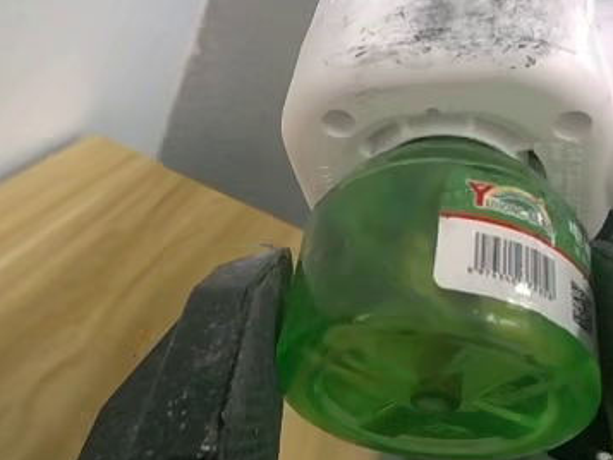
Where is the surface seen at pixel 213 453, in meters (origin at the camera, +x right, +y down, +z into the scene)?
(-0.008, 0.020, 0.062)

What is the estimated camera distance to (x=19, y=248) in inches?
16.73

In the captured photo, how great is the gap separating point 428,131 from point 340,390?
0.039 meters

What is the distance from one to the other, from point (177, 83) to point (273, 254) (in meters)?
0.706

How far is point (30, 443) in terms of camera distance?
0.311 meters

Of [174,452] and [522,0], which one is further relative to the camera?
[522,0]

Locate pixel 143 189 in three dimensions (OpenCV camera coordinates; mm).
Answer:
(-125, -32, 539)

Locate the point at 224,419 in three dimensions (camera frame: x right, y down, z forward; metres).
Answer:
(-0.008, 0.018, 0.065)

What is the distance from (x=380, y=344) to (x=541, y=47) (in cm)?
4.7

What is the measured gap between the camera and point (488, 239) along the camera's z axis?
7.9 centimetres

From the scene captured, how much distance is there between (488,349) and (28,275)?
1.234 feet

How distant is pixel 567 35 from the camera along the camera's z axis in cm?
9.5

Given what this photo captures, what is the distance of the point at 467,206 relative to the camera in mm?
81

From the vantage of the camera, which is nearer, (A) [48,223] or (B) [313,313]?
(B) [313,313]

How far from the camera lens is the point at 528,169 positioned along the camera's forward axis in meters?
0.090

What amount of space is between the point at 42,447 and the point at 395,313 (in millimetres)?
280

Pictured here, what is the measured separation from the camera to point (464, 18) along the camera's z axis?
0.312 feet

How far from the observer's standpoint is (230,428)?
0.067 m

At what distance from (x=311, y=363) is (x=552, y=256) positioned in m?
0.032

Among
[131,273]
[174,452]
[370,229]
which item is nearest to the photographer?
[174,452]

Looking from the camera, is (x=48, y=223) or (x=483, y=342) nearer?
(x=483, y=342)

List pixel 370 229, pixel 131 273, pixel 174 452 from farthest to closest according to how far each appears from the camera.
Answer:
pixel 131 273 > pixel 370 229 > pixel 174 452

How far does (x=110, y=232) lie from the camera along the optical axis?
0.472 m
